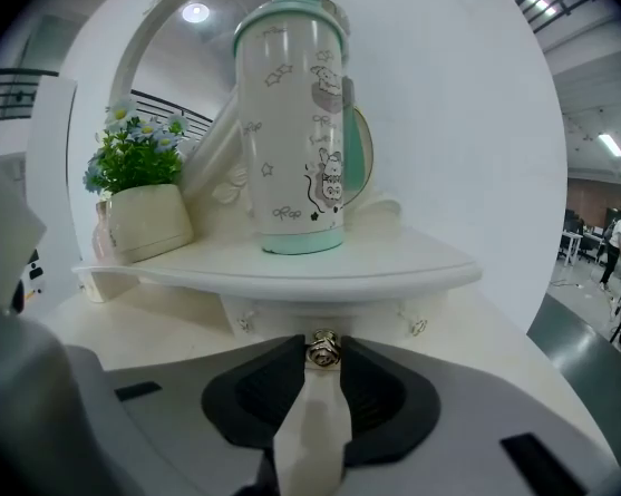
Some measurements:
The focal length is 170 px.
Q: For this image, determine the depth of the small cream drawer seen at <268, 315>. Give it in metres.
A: 0.113 m
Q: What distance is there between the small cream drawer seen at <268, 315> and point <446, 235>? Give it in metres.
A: 0.236 m
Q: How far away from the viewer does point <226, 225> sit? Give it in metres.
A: 0.228 m
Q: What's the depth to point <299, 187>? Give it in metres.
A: 0.094 m
